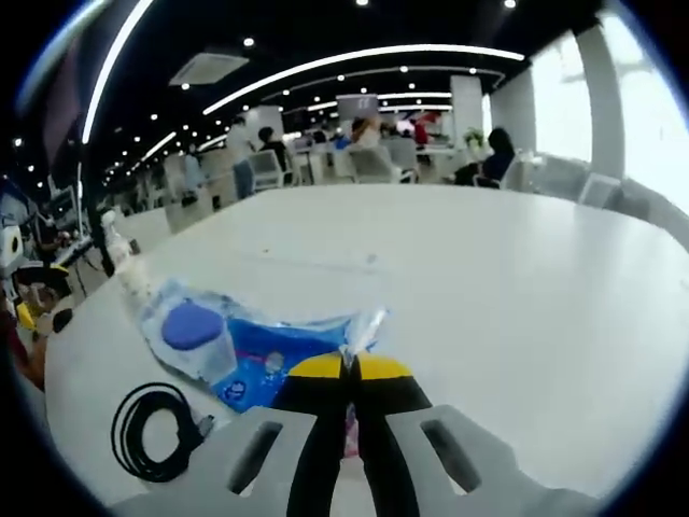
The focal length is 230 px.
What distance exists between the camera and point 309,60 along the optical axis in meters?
2.861

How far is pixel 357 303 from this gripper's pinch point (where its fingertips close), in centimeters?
12.7

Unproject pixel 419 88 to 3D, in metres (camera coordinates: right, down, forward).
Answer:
(1.734, -4.075, 4.365)

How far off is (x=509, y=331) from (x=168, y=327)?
15.47 inches

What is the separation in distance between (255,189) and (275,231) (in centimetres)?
247.3

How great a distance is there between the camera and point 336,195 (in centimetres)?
74.4

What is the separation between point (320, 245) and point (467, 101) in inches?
216.62

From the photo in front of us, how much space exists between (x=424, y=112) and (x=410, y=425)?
19.836 ft

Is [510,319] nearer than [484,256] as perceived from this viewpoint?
Yes

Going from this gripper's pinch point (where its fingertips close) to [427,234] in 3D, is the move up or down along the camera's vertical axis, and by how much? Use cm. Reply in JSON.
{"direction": "up", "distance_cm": 9.1}

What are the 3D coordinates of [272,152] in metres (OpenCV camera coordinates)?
(-0.876, -1.170, 2.348)

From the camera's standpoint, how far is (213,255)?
421 millimetres

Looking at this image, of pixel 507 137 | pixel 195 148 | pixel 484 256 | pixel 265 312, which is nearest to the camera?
pixel 265 312

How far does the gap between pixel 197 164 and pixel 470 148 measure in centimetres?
514.9

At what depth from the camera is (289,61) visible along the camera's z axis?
9.188ft

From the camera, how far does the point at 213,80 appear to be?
90.73 inches

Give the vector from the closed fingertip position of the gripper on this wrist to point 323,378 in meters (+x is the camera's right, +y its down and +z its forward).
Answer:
(-0.022, -0.004, -0.044)

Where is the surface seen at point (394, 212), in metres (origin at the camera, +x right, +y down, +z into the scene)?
(0.107, -0.097, 0.524)

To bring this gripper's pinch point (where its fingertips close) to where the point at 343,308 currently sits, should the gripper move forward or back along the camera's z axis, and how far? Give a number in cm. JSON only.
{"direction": "forward", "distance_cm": 12.1}

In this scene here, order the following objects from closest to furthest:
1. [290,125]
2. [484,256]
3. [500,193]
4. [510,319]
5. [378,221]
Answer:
1. [510,319]
2. [484,256]
3. [378,221]
4. [500,193]
5. [290,125]

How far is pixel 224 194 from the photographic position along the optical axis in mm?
4125

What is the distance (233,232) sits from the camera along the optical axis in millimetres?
540

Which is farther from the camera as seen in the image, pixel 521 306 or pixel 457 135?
pixel 457 135

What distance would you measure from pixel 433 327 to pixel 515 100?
5273mm

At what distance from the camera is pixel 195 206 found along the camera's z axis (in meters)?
4.049

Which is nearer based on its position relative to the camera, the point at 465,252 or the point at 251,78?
the point at 465,252

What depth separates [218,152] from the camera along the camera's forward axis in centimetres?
410.7
